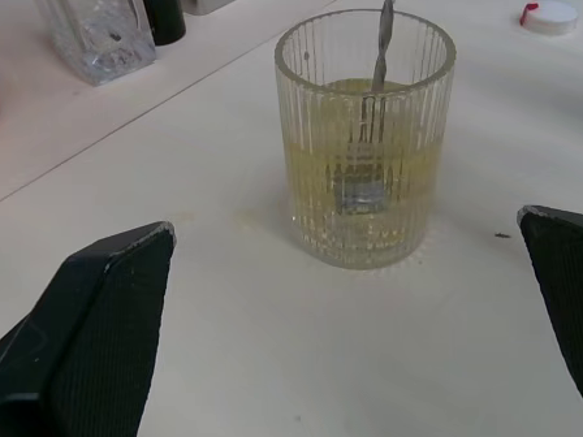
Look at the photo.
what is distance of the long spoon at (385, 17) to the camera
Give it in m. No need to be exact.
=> about 0.22 m
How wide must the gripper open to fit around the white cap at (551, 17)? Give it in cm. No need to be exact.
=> about 4 cm
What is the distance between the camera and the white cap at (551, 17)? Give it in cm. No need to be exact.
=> about 38 cm
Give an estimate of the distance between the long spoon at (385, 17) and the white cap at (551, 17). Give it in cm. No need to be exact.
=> about 22 cm
